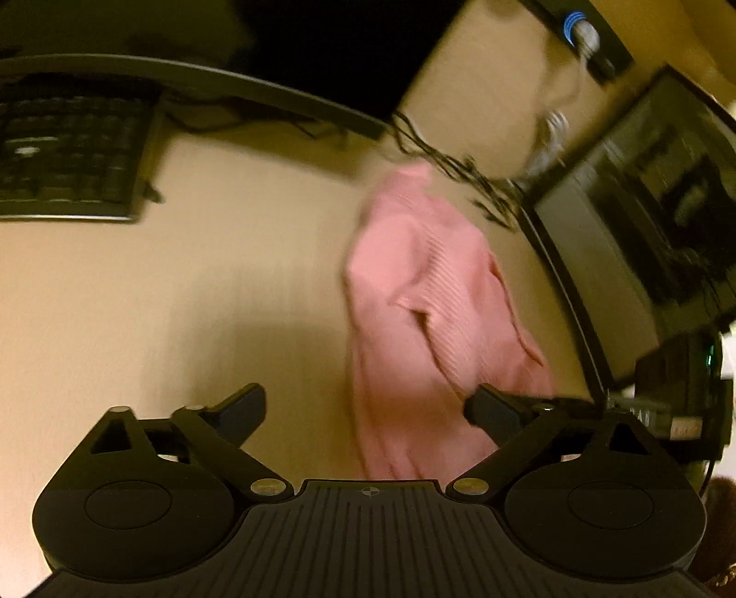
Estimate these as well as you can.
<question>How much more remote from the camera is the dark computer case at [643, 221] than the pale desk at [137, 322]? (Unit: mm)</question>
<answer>194 mm.</answer>
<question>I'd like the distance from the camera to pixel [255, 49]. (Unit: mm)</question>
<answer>188 mm.</answer>
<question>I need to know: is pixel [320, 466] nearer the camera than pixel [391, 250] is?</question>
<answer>Yes.</answer>
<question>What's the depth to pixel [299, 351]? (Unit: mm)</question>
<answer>241 mm.</answer>
